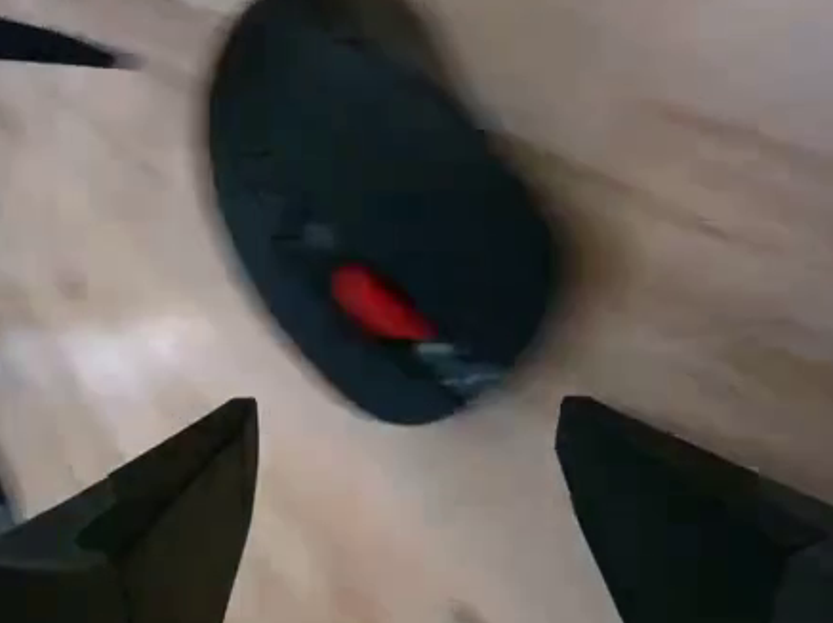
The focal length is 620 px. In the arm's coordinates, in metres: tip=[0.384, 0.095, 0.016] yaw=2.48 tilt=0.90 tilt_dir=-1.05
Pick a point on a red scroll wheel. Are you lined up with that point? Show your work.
Red scroll wheel: at (376, 303)
Spot straight below the gripper: (444, 418)
Offset right in the picture ≈ -0.010 m
Offset up in the picture ≈ 0.021 m
Picture right, in the arm's axes = (cos(yaw), sin(yaw)) = (cos(2.48), sin(2.48)) = (-0.789, 0.614)
Picture up, in the arm's axes = (-sin(yaw), cos(yaw)) = (-0.614, -0.789)
Move = offset right · picture right + offset up · picture up = -0.010 · (-0.789, 0.614) + 0.021 · (-0.614, -0.789) = (-0.005, -0.023) m
Target = tip + move = (0.384, 0.095) + (-0.005, -0.023) = (0.379, 0.072) m
Distance to move = √((-0.005)² + (-0.023)²) = 0.024 m
Lined up (within 0.02 m)? 0.024 ≥ 0.02, so no
